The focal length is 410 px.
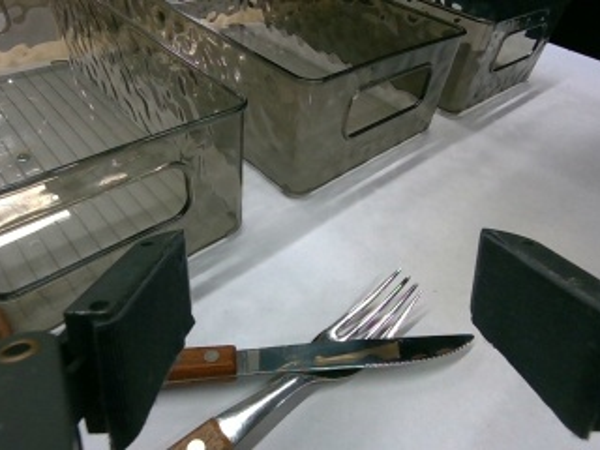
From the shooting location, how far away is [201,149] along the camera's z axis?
0.562 feet

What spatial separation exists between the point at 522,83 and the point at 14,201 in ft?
1.459

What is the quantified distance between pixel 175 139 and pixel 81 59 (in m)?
0.231

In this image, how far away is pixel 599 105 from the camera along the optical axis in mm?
393

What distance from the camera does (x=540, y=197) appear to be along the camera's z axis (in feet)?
0.908

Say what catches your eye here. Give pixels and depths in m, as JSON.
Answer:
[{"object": "fork", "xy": [372, 314], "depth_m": 0.197}, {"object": "wood-handled knife", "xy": [344, 357], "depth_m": 0.171}]

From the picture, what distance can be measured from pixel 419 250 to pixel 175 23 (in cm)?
20.6

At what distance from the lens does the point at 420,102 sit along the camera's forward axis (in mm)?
287

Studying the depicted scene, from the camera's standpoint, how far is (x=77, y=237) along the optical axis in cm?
20.8

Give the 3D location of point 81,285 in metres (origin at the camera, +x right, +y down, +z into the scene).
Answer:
(-0.091, 0.025, 0.169)

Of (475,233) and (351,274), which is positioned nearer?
(351,274)

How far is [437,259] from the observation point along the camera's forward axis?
22.7 cm

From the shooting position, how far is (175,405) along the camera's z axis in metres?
0.158

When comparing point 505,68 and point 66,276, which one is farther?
point 505,68

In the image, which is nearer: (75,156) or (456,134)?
(75,156)

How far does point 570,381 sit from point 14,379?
0.290 ft

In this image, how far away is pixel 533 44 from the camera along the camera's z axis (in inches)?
14.46

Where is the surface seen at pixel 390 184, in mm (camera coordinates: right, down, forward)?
(60, -27, 271)
